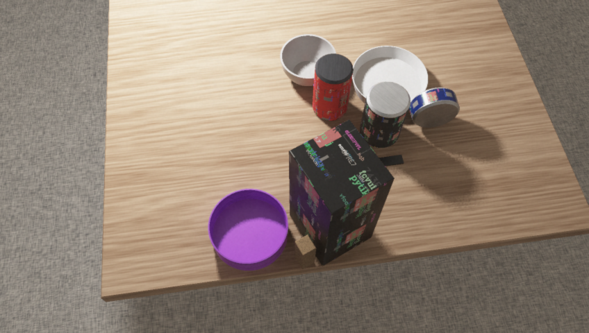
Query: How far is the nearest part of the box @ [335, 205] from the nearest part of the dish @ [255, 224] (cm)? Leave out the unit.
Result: 1
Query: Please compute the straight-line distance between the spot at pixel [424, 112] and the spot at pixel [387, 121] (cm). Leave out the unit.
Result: 9
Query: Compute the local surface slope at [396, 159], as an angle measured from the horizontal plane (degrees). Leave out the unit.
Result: 2
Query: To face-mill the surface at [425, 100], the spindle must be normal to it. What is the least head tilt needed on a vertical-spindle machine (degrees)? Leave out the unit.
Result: 36
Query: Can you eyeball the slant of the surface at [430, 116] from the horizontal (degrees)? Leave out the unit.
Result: 90
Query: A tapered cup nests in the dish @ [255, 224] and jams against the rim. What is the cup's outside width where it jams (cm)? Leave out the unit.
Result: 12
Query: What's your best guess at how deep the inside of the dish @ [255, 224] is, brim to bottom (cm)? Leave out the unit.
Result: 3
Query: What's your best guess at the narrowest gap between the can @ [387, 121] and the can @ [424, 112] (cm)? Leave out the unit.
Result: 2
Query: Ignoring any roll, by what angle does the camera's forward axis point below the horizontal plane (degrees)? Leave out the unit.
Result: 62
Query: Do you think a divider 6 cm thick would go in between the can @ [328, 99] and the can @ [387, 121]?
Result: no
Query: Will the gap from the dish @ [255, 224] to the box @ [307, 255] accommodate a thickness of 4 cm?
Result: no
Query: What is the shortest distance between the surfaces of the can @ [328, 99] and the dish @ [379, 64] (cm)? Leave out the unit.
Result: 2
